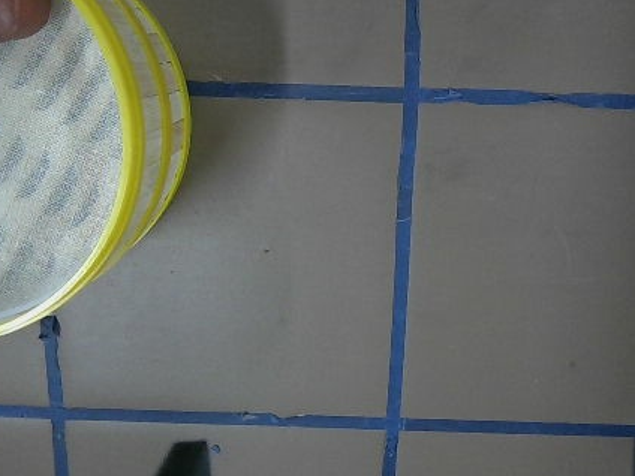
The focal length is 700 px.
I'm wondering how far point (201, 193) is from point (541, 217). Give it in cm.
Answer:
23 centimetres
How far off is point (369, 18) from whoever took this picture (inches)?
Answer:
17 inches
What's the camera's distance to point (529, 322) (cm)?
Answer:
48 centimetres
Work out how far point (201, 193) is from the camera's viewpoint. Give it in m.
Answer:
0.47 metres
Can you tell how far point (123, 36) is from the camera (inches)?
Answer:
14 inches
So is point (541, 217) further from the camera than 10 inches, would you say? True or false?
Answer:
true
